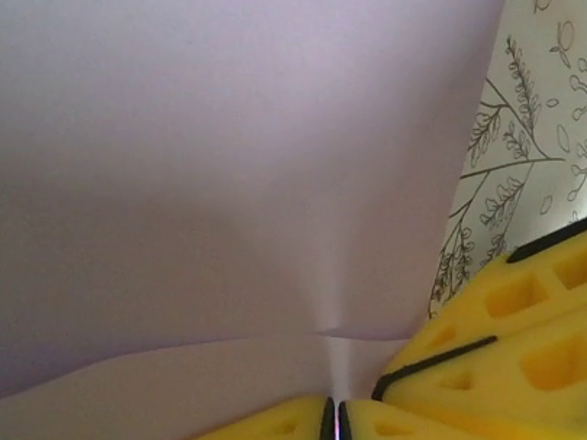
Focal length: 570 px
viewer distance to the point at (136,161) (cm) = 6.5
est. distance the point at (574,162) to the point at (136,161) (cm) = 12.6
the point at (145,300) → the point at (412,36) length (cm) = 6.0
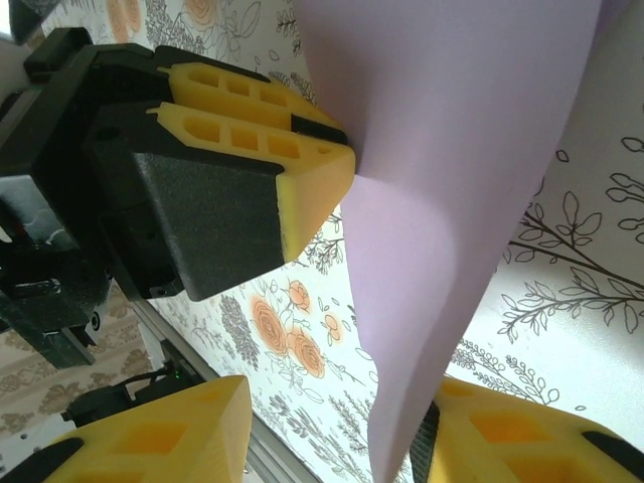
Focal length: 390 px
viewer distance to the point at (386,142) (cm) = 12.6
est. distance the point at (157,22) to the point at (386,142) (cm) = 19.3
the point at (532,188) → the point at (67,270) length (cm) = 11.6
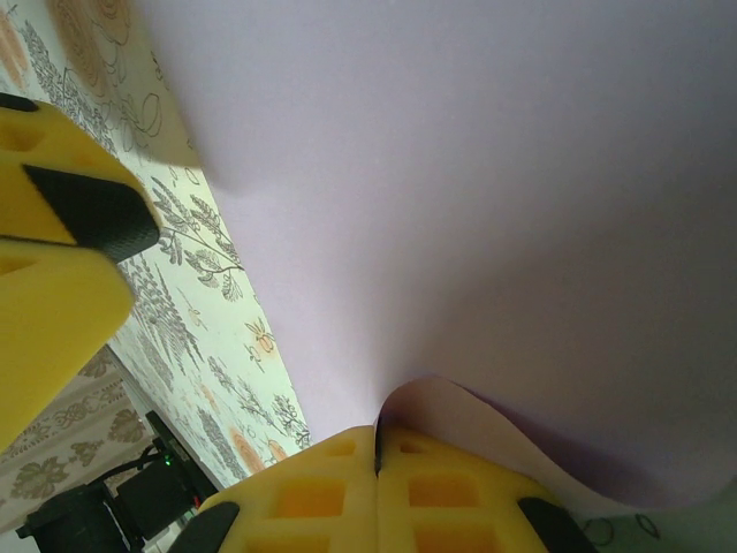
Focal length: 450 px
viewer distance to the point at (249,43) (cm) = 7.3
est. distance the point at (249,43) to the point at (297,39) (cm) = 1.4
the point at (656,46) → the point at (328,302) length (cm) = 6.9
